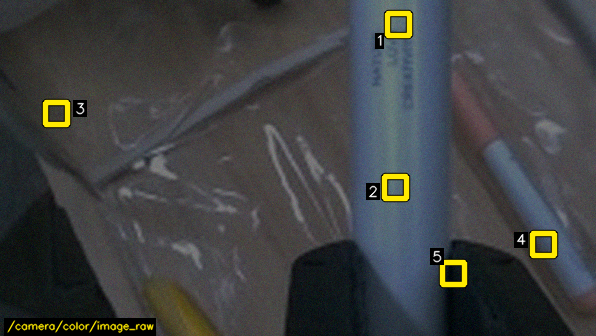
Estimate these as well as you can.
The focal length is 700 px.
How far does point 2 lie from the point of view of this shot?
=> About 4.0 inches
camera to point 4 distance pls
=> About 12.0 inches
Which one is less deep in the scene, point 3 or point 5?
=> Point 5
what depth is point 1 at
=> About 4.0 inches
